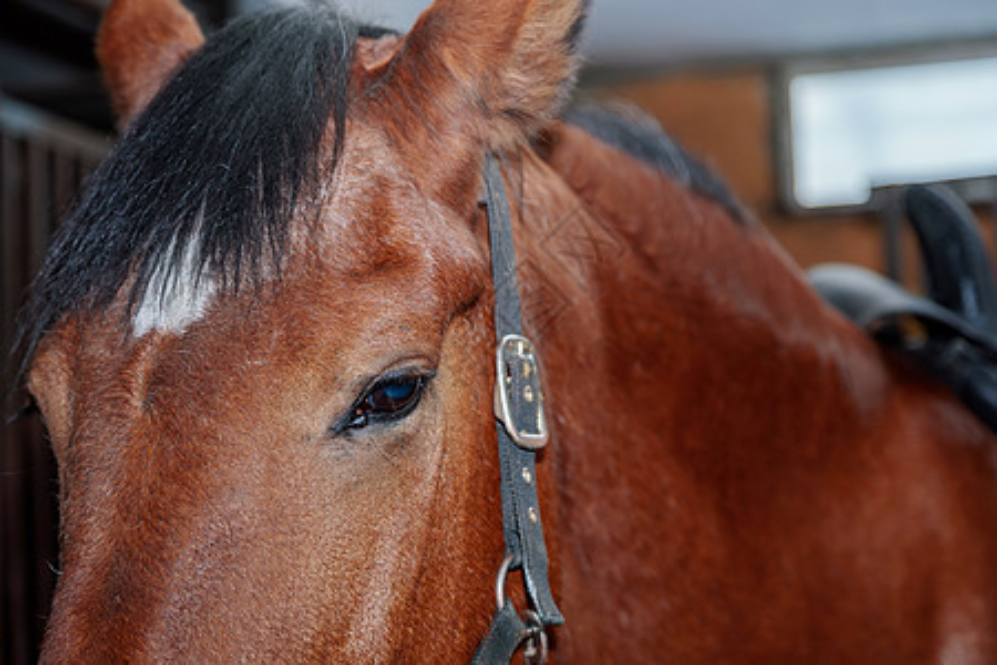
1. Could you estimate how far the metal buckle at [519, 393] is from the camera (inches)? Reply in plain English.
The metal buckle at [519, 393] sits about 27 inches away.
2. nearer the camera? the point at [393, 466] or the point at [586, 253]
Reply in plain English.
The point at [393, 466], it seems.
3. Let me know the depth of the point at [563, 457]. Use inches. Reply in plain English.
Close to 29 inches.
4. Depth estimate for the point at [149, 240], please. Use inches. Reply in plain English.
Its depth is about 25 inches.
5. The point at [149, 240] and the metal buckle at [519, 393]: distance (inches)? Reply in plain English.
Around 8 inches.
